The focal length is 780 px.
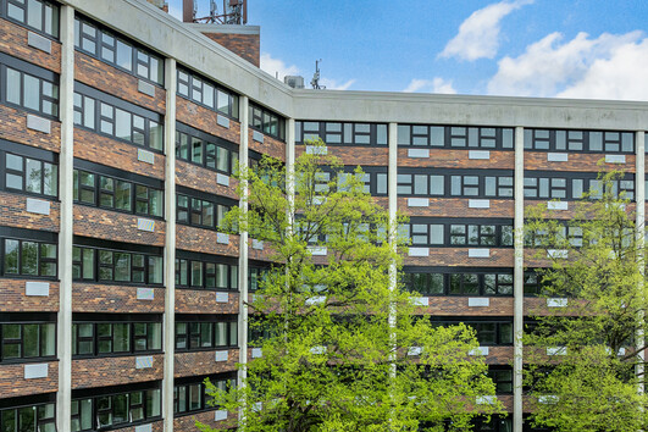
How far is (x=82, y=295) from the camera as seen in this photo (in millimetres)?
21353

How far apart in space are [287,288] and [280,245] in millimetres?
1394

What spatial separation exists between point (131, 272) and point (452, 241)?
1664 cm

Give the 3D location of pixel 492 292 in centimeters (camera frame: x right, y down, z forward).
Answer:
(758, 349, 3559)

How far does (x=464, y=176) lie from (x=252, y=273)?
11273 millimetres

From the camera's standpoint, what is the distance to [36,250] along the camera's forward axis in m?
19.8

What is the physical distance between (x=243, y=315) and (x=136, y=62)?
10.6m

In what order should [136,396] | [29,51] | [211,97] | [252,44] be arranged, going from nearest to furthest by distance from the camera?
1. [29,51]
2. [136,396]
3. [211,97]
4. [252,44]

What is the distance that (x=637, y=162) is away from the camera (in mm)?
37132

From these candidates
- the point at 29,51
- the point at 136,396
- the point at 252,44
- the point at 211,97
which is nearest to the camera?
the point at 29,51

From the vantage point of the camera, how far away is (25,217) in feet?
63.7

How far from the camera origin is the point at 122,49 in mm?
24034

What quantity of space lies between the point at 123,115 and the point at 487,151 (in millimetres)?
18395

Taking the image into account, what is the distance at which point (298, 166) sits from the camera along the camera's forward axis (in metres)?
24.6

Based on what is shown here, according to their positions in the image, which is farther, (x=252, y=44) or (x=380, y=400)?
(x=252, y=44)

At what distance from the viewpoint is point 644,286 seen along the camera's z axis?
30.7 metres

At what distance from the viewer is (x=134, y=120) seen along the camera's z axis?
24339 mm

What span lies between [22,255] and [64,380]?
142 inches

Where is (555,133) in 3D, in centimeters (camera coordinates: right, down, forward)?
(1059, -371, 3696)

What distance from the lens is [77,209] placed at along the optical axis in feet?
70.1

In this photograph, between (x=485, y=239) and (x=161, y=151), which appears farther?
(x=485, y=239)

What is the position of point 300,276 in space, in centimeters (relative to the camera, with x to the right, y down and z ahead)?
(-72, 188, 2396)

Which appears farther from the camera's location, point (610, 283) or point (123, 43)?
point (610, 283)
